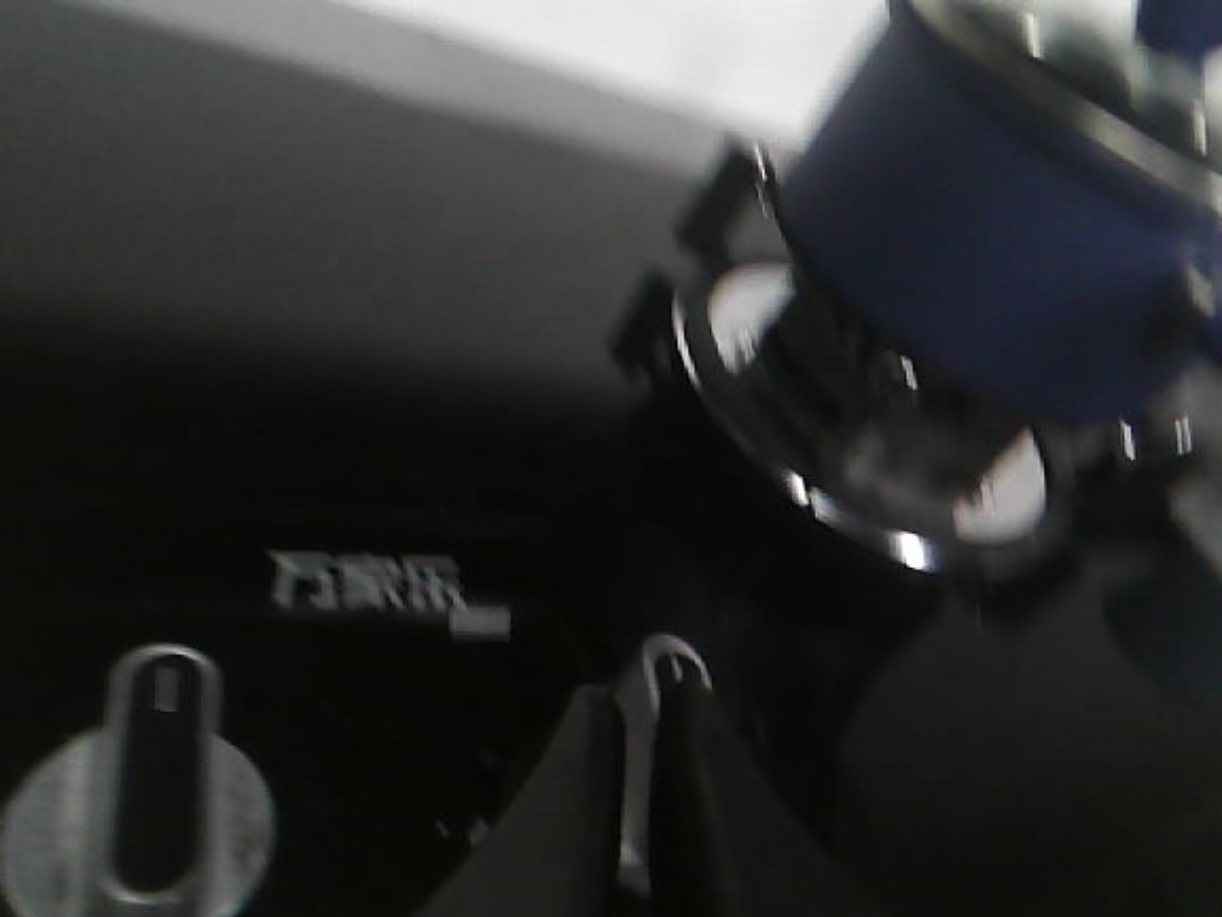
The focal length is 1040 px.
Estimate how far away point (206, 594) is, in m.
0.23
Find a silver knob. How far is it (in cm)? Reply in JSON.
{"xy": [132, 846], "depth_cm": 15.2}
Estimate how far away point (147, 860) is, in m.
0.15
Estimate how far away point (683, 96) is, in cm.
59.9
